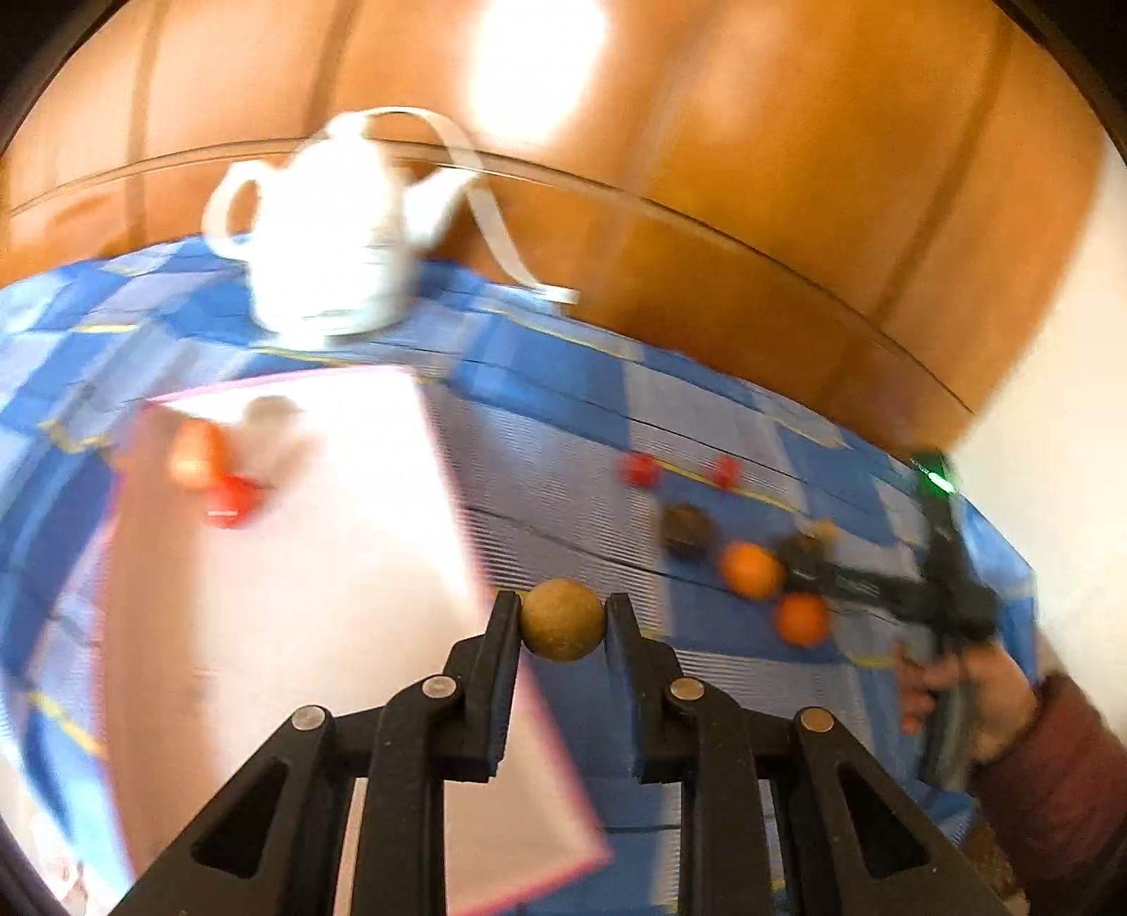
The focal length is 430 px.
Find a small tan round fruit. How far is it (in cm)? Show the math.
Position in the image: (562, 619)
Edge pixels: (561, 578), (565, 663)
Size in pixels = √((565 − 561)² + (663 − 578)²) = 85 px
Physical size ≈ 2.3 cm
Depth = focal length × physical size / size in pixels = 430 × 2.3 / 85 = 11.6 cm
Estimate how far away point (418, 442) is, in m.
0.238
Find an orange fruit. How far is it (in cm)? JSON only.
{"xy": [194, 459], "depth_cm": 17.4}
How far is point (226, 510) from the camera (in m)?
0.179
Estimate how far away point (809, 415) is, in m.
0.537
